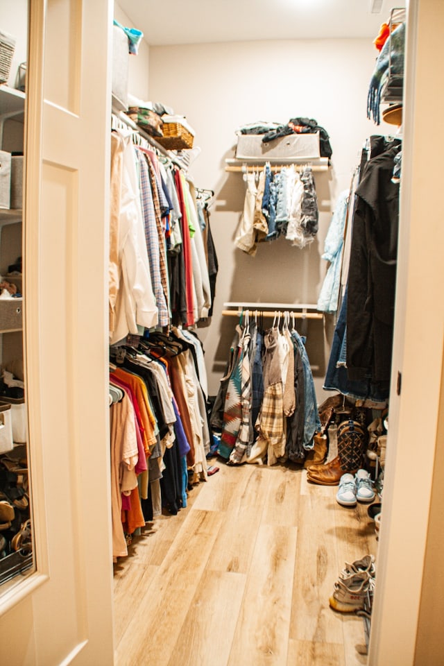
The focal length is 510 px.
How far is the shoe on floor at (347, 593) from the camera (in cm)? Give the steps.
Edge pixels: (351, 574), (351, 614)
Actual span across the view ≈ 14.3 cm
Span in the image = 614 - 574 = 40 px
Depth = focal length × actual span / span in the image = 510 × 14.3 / 40 = 182.3 cm
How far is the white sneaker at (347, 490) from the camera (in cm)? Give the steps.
Edge pixels: (346, 473), (346, 507)
Actual span across the view ≈ 18.6 cm
Span in the image = 507 - 473 = 34 px
Depth = focal length × actual span / span in the image = 510 × 18.6 / 34 = 279.0 cm
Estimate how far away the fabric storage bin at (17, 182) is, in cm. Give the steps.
Edge pixels: (17, 154), (16, 209)
Actual span across the view ≈ 12.4 cm
Span in the image = √((17 - 16)² + (209 - 154)²) = 55 px
Depth = focal length × actual span / span in the image = 510 × 12.4 / 55 = 115.0 cm
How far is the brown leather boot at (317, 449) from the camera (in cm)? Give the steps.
Edge pixels: (321, 432), (307, 469)
Actual span across the view ≈ 25.6 cm
Span in the image = √((321 - 307)² + (469 - 432)²) = 40 px
Depth = focal length × actual span / span in the image = 510 × 25.6 / 40 = 326.4 cm
